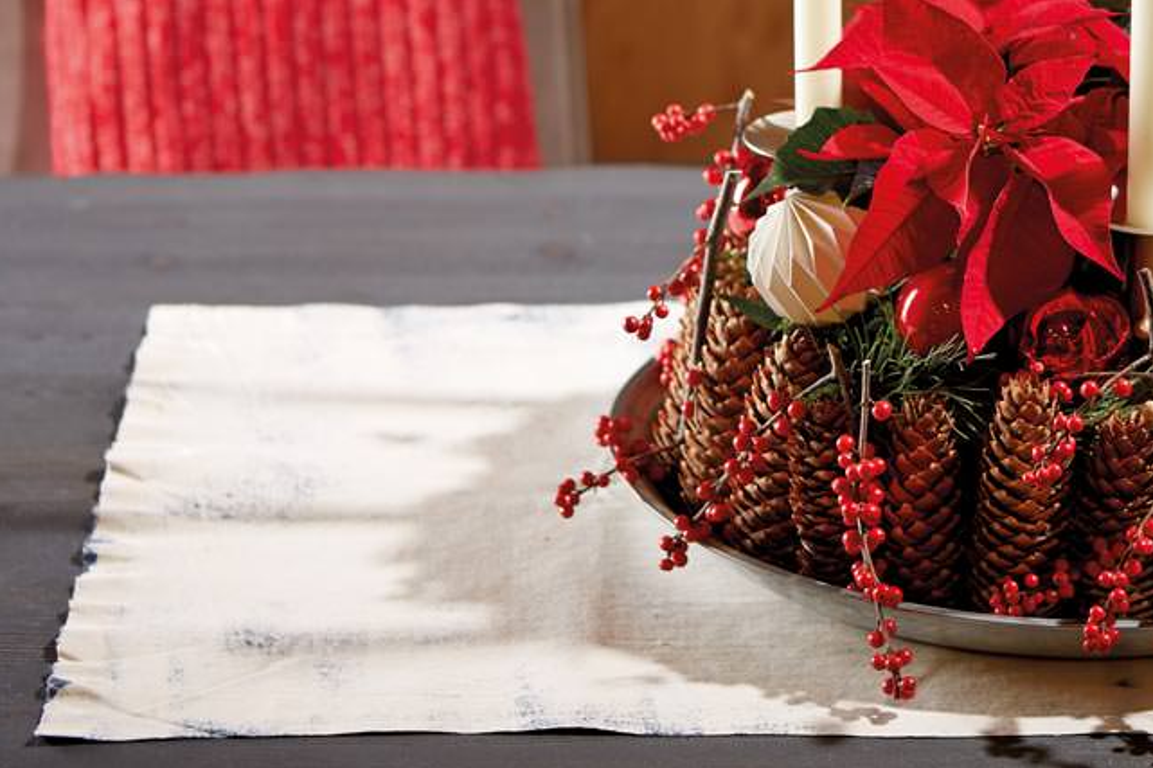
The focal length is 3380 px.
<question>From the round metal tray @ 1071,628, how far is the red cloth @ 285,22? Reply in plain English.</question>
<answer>113 centimeters or so.</answer>
